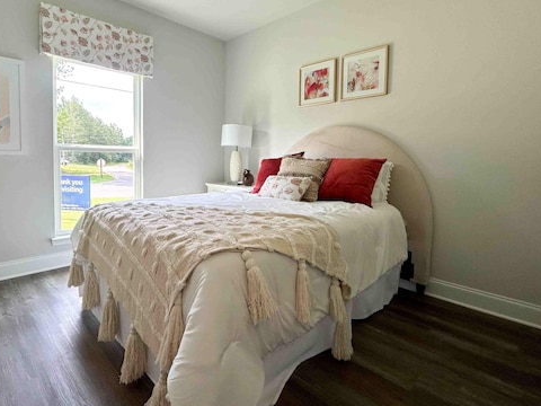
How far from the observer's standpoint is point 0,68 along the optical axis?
243 cm

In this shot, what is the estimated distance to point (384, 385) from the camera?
1.55 metres

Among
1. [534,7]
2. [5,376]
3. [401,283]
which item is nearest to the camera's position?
[5,376]

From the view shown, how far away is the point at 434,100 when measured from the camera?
2.59m

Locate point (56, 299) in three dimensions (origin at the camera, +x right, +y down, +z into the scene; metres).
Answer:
(-1.53, 0.69, 2.22)

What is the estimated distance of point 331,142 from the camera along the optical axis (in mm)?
3110

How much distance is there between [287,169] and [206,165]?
1.67 meters

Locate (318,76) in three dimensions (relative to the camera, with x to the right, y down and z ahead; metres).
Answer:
(0.45, -1.23, 3.27)

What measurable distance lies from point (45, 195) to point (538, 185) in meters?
3.74

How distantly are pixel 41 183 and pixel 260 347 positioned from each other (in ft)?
8.68

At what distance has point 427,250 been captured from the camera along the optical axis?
262 cm

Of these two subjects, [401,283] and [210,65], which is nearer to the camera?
[401,283]

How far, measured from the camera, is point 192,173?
4.00 meters

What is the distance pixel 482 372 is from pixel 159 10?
155 inches

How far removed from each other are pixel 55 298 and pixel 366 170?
97.0 inches

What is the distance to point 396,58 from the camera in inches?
109

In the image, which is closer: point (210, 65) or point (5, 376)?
point (5, 376)

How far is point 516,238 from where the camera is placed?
2329mm

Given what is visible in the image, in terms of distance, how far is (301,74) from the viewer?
11.2 feet

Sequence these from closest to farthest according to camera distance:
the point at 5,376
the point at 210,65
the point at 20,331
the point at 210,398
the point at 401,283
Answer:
the point at 210,398, the point at 5,376, the point at 20,331, the point at 401,283, the point at 210,65

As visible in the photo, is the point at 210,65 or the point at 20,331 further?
the point at 210,65

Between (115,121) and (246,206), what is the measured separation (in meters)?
2.05

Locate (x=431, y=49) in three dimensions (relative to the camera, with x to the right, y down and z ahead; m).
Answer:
(1.18, -1.15, 2.59)
